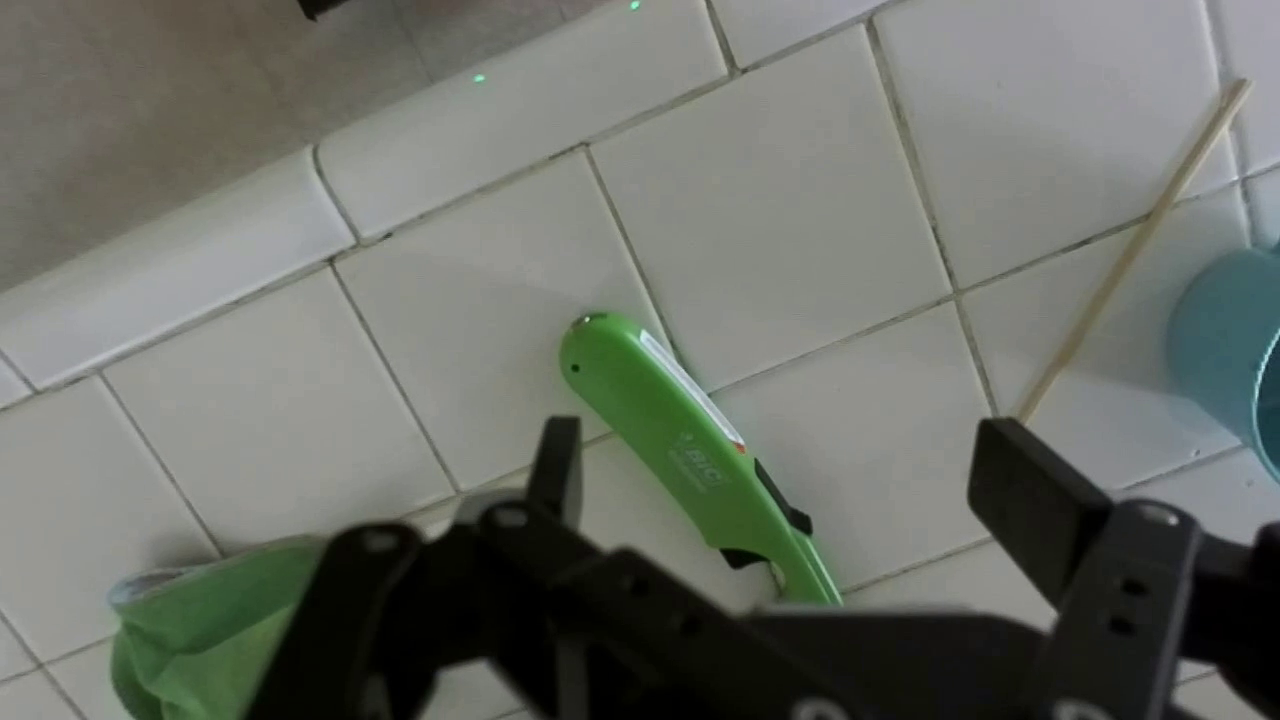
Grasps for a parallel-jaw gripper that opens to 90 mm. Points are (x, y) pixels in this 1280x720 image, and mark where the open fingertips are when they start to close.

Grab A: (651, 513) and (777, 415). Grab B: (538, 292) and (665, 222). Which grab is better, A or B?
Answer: A

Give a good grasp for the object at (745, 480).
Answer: [[648, 492], [758, 412]]

